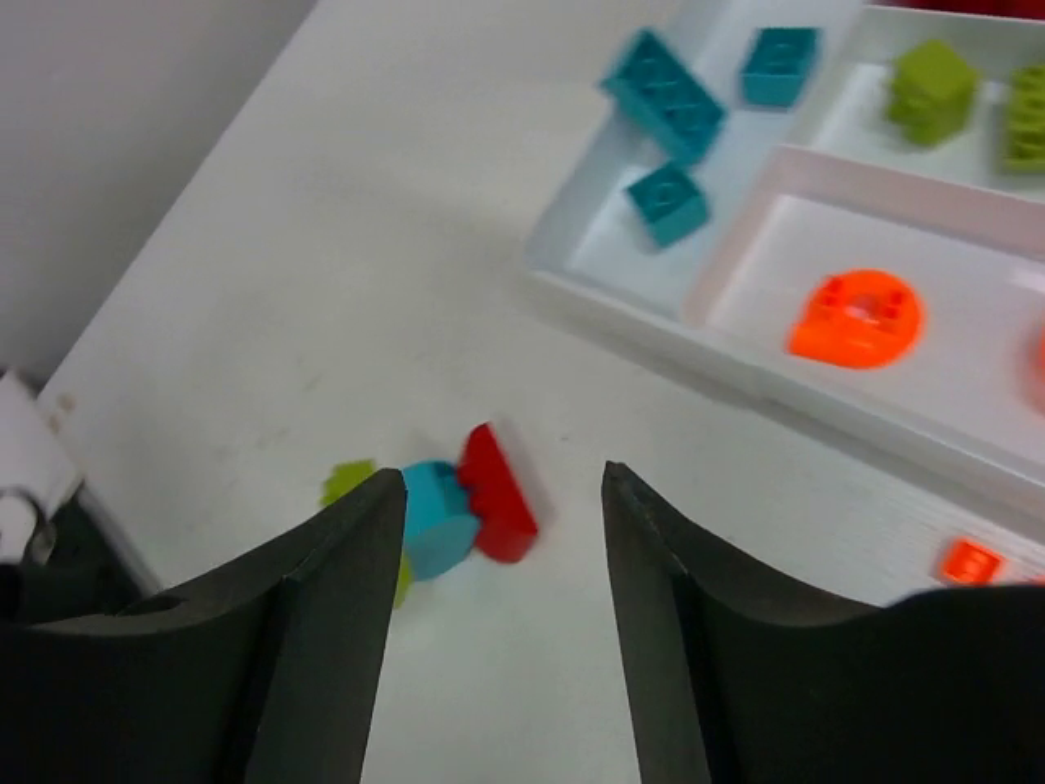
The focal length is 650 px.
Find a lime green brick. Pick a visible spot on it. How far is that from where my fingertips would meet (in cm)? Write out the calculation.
Where the fingertips would meet: at (502, 480), depth ≈ 14.9 cm
Lime green brick: at (934, 89), depth ≈ 26.8 cm
Forward = object depth - fingertip depth = 26.8 - 14.9 = 11.9 cm
Right of the fingertips ≈ 17.7 cm
Down from the fingertips ≈ -14.8 cm
Total distance = √(forward² + right² + down²) = √(11.9² + 17.7² + (-14.8)²) = 26.0 cm
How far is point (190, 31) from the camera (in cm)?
58.7
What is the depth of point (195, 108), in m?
0.617
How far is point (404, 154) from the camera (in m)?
0.459
